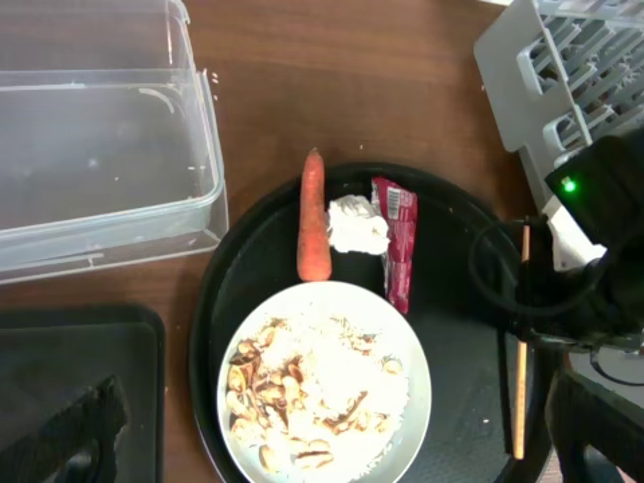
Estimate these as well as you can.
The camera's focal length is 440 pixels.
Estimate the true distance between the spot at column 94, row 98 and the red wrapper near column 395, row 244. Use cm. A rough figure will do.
about 32 centimetres
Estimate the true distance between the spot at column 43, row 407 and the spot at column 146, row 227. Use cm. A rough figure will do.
about 16 centimetres
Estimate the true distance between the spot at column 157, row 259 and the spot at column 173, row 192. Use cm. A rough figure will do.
about 7 centimetres
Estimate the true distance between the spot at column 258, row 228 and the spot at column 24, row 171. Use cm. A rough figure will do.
about 20 centimetres
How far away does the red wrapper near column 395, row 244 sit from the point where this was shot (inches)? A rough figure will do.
about 17 inches
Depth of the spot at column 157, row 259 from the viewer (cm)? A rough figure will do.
about 39 centimetres
